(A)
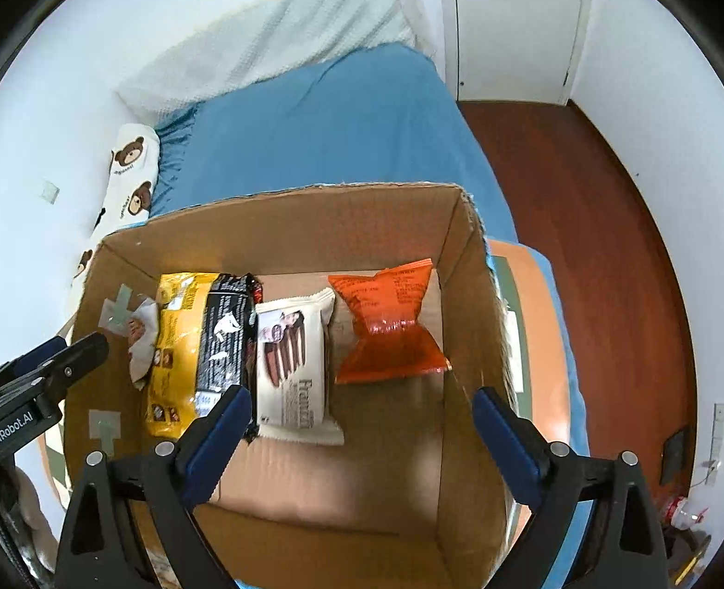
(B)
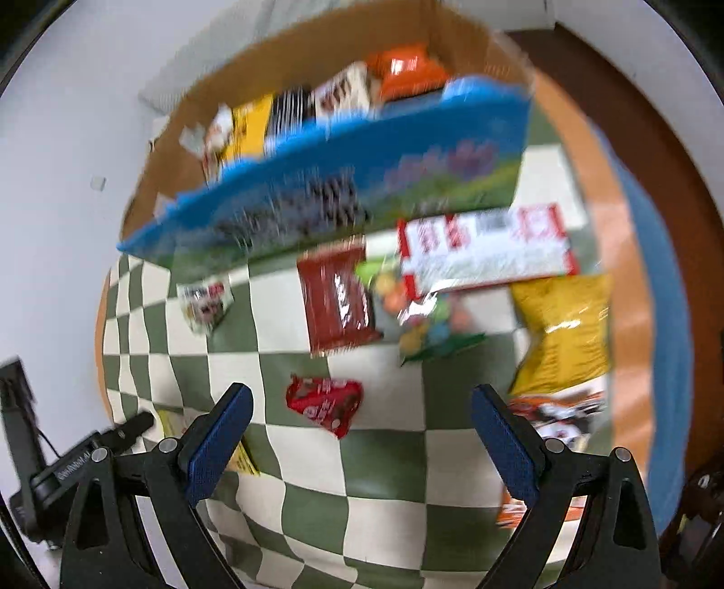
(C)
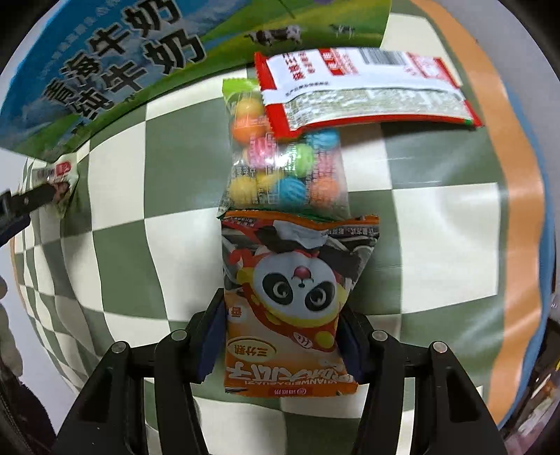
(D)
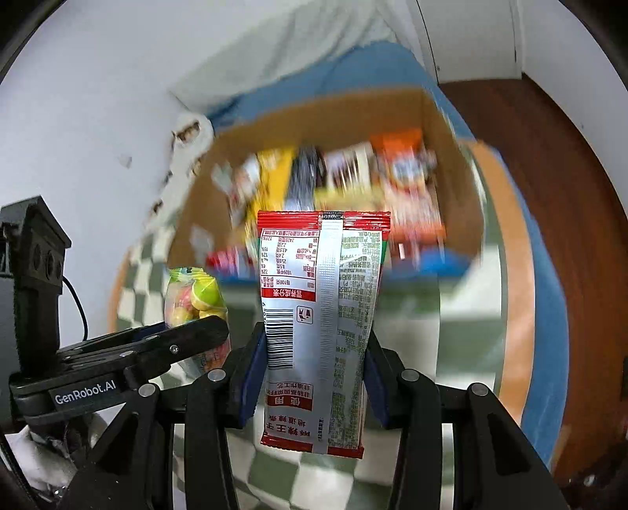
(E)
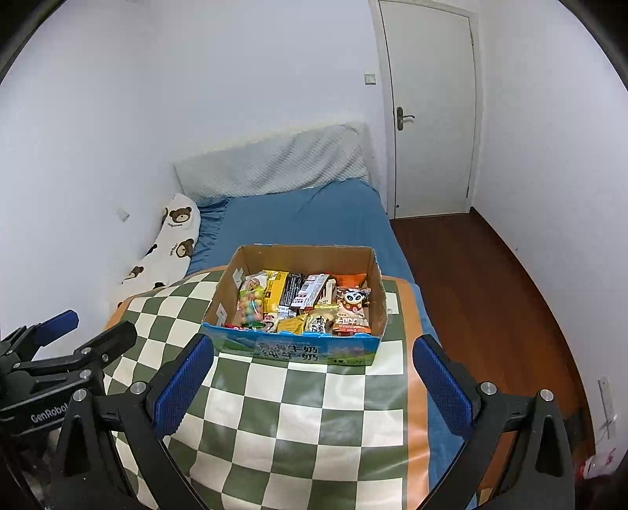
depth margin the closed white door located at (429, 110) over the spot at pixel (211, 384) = 1050 millimetres
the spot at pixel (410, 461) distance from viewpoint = 316 millimetres
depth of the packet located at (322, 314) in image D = 102 millimetres
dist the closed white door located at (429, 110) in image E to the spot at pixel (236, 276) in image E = 2003 millimetres
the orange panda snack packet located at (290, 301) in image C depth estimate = 86 millimetres
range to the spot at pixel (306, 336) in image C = 87 millimetres
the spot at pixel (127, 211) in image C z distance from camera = 143 millimetres
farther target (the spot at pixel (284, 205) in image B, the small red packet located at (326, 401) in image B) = the small red packet located at (326, 401) in image B
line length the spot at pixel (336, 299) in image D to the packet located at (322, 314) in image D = 9 millimetres
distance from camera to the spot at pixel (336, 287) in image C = 84 millimetres
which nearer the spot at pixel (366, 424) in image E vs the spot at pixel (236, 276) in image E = the spot at pixel (366, 424) in image E
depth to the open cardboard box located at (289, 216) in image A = 195 millimetres
